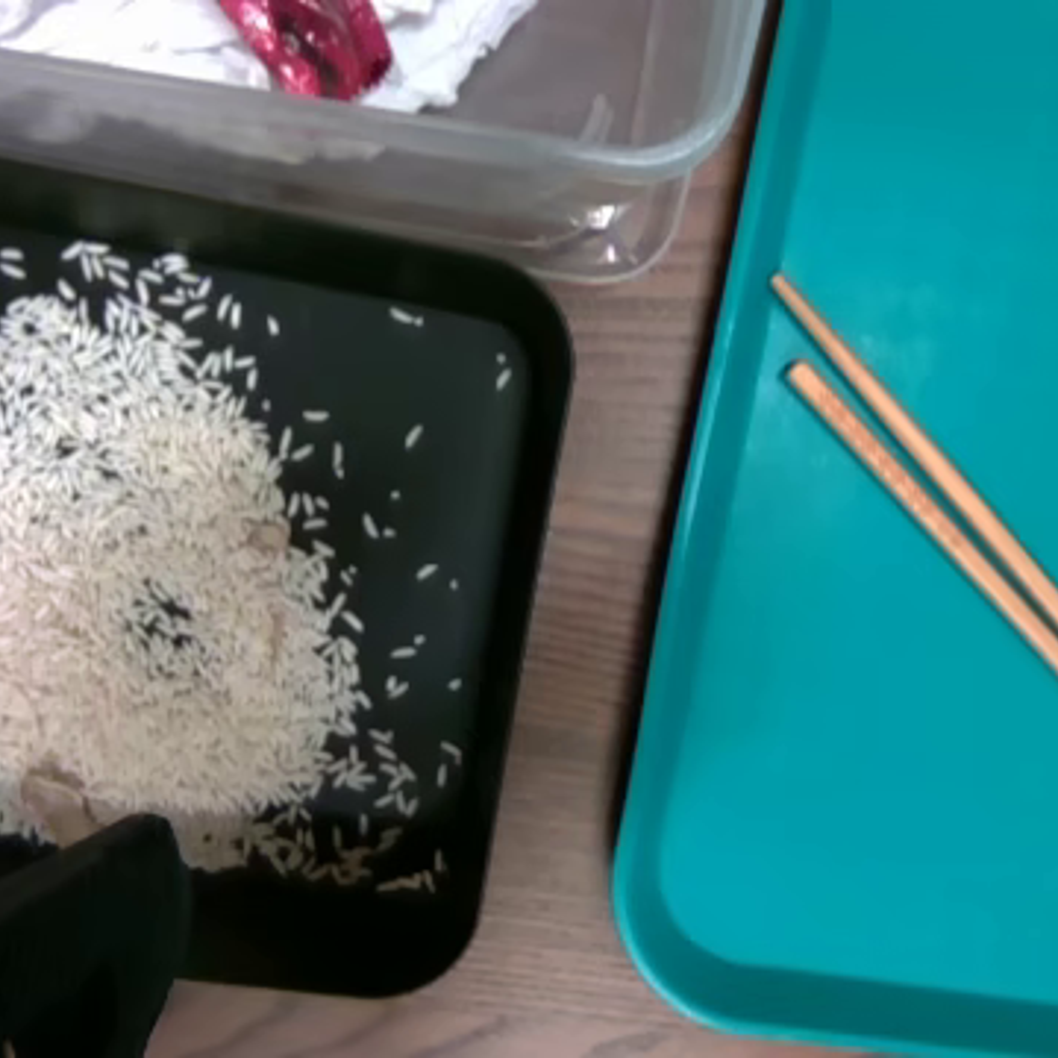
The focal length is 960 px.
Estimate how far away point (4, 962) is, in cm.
6.9
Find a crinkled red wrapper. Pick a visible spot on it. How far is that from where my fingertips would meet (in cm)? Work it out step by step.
Where the fingertips would meet: at (636, 870), depth ~ 9.5 cm
Crinkled red wrapper: at (321, 42), depth ~ 22.3 cm
Ahead = object depth - fingertip depth = 22.3 - 9.5 = 12.8 cm
Right of the fingertips ~ -7.5 cm
Down from the fingertips ~ -14.9 cm
Straight-line distance = sqrt(ahead**2 + right**2 + down**2) = sqrt(12.8**2 + (-7.5)**2 + (-14.9)**2) = 21.0 cm
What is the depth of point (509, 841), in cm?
28.4
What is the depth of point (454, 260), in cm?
23.3
